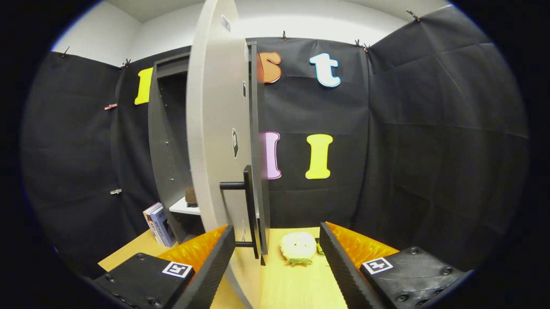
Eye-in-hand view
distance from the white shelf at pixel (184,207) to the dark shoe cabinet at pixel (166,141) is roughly 0.301 meters
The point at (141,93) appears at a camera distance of 0.905 meters.
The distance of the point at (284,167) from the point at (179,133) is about 0.629 meters.
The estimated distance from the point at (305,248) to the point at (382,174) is 0.664 meters.
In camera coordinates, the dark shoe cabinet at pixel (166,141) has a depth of 0.595 meters.
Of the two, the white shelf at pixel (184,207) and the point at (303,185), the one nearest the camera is the white shelf at pixel (184,207).
